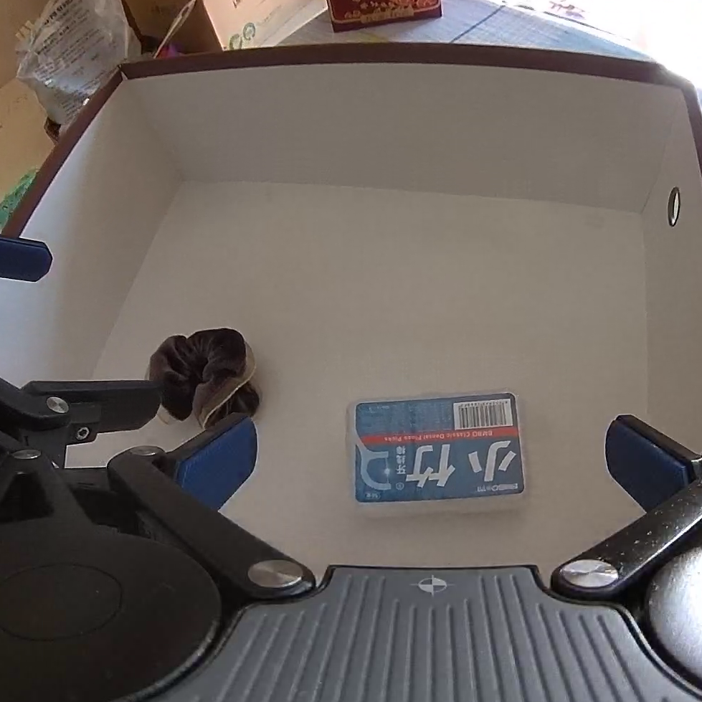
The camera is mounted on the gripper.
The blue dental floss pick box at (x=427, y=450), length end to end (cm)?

7.3

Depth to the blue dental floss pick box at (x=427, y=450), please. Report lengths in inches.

8.6

